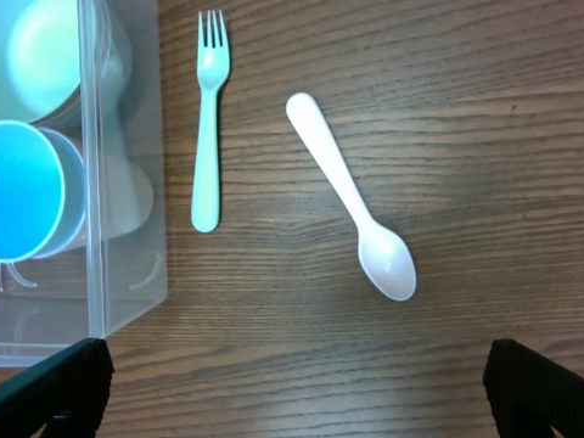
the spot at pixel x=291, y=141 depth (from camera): 287 mm
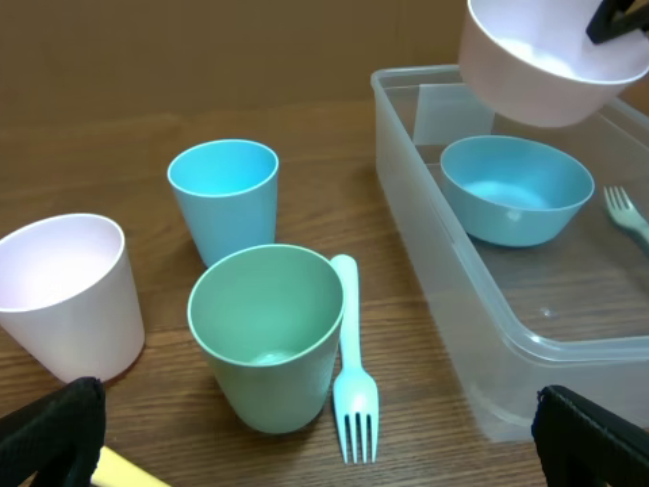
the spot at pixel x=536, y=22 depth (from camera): 328 mm
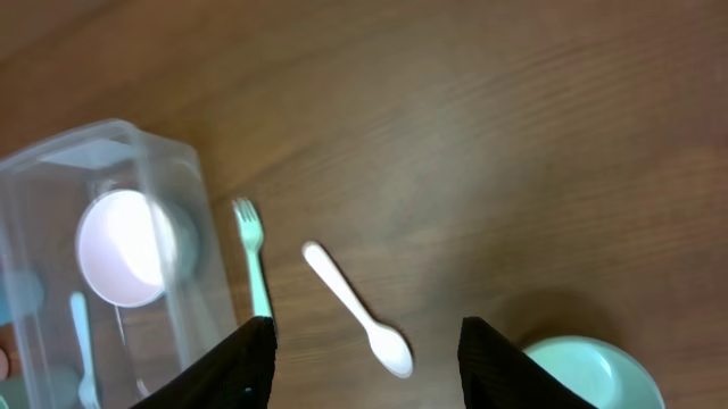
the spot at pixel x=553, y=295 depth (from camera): 334 mm
